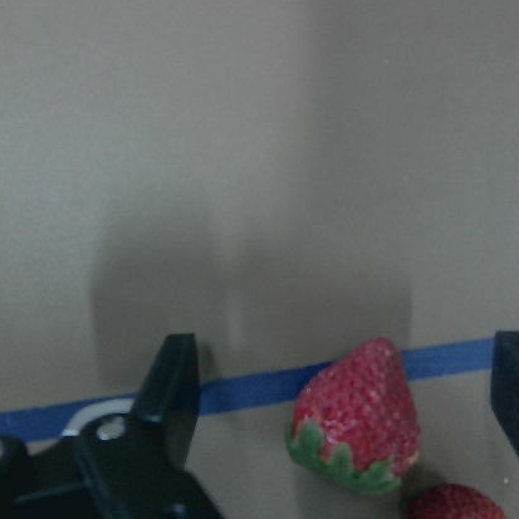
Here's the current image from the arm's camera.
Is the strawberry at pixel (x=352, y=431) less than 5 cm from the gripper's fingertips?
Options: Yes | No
Yes
